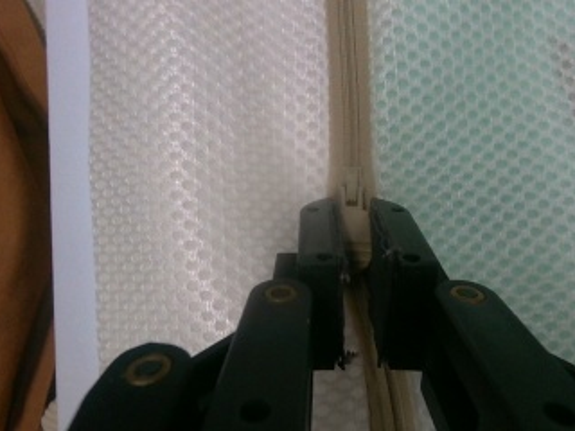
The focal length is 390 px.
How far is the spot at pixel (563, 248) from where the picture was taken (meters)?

0.112 meters or so.

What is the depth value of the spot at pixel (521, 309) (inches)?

About 4.5 inches.

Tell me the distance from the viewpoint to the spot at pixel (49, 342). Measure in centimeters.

I'd say 19.1 centimeters.

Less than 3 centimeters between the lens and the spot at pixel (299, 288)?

No.

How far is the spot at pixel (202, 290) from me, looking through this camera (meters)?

About 0.121 meters.

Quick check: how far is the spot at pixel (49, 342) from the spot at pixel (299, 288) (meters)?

It's about 0.171 meters.

